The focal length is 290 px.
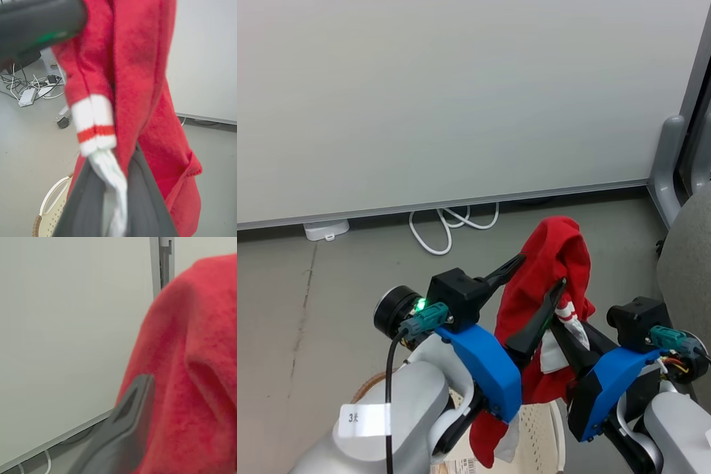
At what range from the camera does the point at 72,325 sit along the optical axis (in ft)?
2.321

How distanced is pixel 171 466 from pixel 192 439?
0.013 meters

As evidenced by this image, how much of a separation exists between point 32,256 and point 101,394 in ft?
1.203

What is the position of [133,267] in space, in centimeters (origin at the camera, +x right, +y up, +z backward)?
(3.5, 20.9, -72.4)

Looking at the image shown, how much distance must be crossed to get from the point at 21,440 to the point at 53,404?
0.103m

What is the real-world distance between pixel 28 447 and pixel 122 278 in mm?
452

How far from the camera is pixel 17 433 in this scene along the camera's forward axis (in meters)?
0.739

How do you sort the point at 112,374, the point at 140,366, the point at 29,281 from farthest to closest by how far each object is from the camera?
the point at 112,374
the point at 29,281
the point at 140,366

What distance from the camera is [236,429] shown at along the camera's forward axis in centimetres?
10.1

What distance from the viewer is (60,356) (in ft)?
2.364

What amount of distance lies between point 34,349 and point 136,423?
62.7cm

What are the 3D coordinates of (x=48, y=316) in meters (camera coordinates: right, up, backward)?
(-0.135, 0.080, -0.674)

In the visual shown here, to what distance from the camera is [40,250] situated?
620mm

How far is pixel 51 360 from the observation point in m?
0.712

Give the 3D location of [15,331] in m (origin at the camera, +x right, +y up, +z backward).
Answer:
(-0.190, 0.047, -0.654)

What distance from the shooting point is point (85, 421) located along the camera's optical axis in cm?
82.4

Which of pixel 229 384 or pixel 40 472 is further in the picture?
pixel 40 472

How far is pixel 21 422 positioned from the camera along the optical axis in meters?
0.734

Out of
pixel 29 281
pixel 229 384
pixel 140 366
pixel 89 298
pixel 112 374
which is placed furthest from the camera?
pixel 112 374

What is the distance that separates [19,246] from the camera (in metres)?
0.600

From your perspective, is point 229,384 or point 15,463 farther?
point 15,463

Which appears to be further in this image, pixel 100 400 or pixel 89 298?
pixel 100 400

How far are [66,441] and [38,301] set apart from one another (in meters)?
0.420
